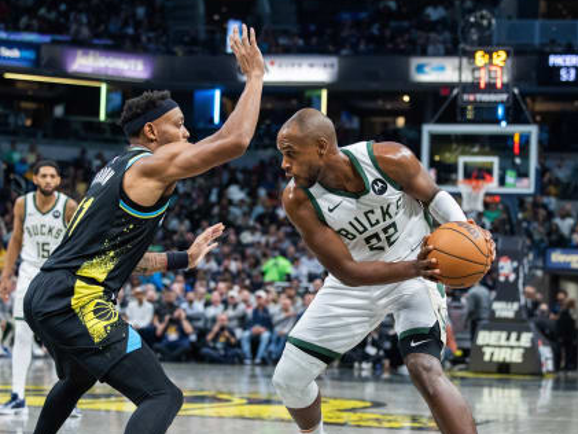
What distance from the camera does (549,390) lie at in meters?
14.5

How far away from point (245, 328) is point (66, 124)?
1781cm

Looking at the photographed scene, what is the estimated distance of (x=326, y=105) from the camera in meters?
37.9

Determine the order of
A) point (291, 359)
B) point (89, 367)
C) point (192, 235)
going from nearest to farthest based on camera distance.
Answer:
point (89, 367), point (291, 359), point (192, 235)

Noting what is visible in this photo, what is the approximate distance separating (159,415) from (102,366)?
1.16 ft

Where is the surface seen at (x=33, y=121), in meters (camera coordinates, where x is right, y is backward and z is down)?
(-8.82, -36.69, -3.30)

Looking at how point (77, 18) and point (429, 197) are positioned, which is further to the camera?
point (77, 18)

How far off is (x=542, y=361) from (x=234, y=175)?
16.1 meters

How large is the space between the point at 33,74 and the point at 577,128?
1858 cm

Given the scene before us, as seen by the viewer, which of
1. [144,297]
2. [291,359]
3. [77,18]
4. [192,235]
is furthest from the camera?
[77,18]

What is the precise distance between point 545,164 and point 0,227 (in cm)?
1616

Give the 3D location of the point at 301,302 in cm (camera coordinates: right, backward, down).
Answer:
(23, -2013, 162)

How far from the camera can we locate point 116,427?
877 centimetres

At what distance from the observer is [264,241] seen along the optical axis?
2680 cm

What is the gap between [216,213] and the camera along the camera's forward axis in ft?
98.9

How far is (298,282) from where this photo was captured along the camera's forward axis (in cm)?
2265

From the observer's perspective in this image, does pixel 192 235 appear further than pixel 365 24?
No

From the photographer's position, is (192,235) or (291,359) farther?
(192,235)

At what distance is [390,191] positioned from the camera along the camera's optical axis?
5730mm

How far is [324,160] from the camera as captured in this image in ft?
18.3

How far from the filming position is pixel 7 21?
34.0 metres

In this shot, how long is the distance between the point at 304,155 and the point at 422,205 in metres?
0.95

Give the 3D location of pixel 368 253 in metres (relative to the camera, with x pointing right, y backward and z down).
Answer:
(0.45, -6.02, 0.20)
